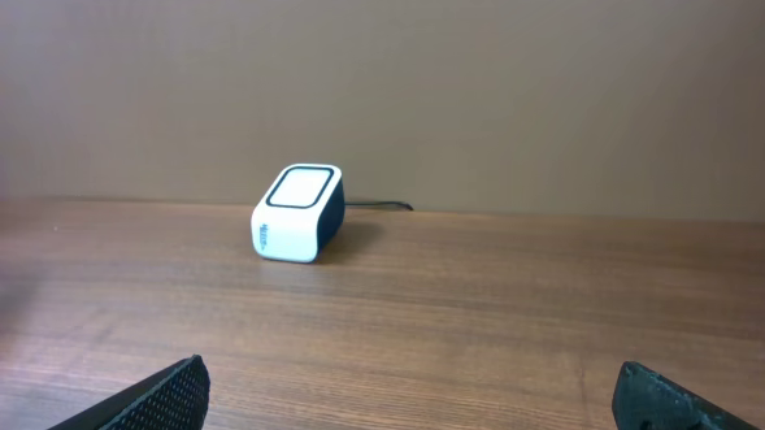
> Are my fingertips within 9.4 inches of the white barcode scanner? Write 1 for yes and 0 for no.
0
